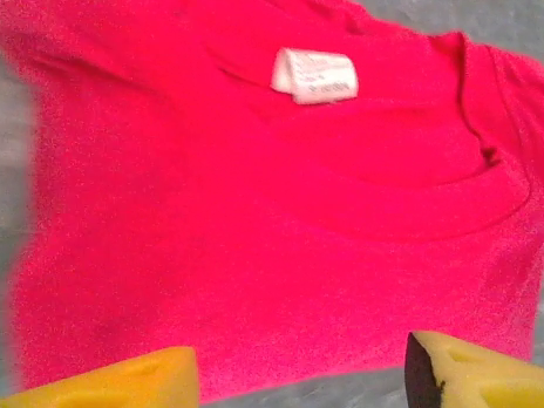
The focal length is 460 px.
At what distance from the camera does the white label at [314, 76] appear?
17.2 cm

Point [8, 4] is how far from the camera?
16.7 cm

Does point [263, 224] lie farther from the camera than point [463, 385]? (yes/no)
yes

